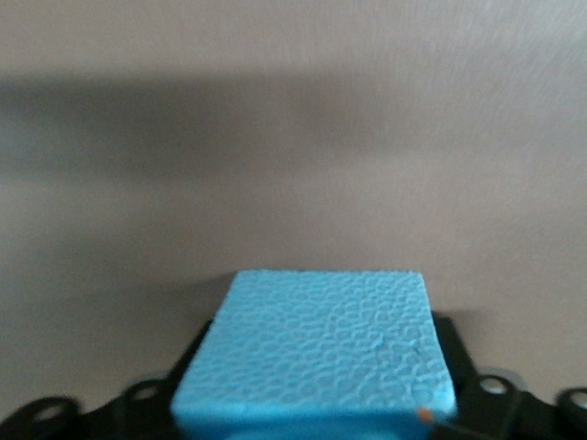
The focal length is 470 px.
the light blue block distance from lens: 10.5 centimetres.
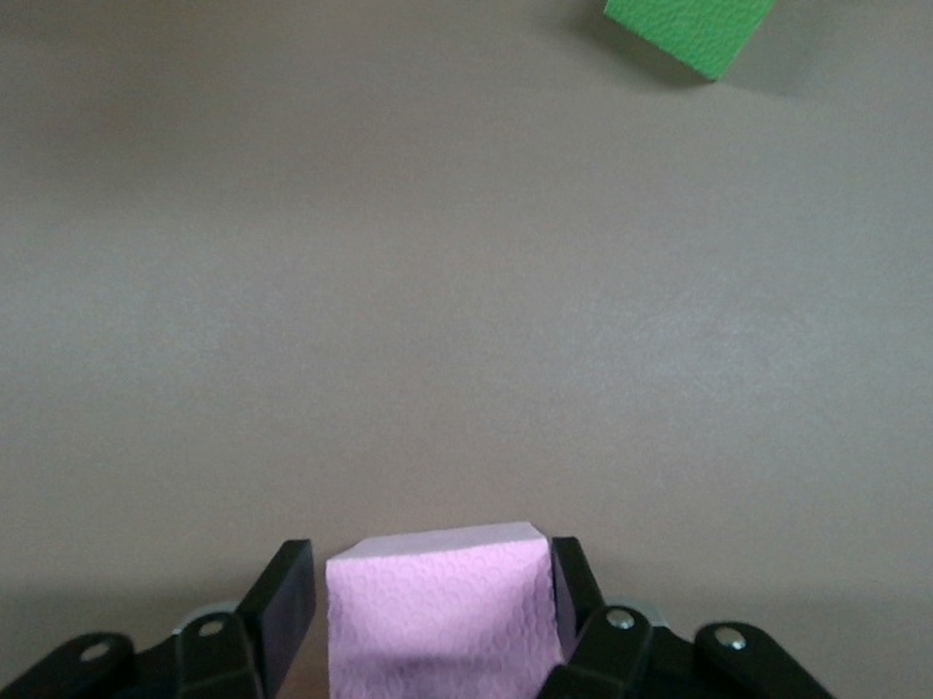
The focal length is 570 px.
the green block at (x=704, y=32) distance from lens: 23.2 centimetres.
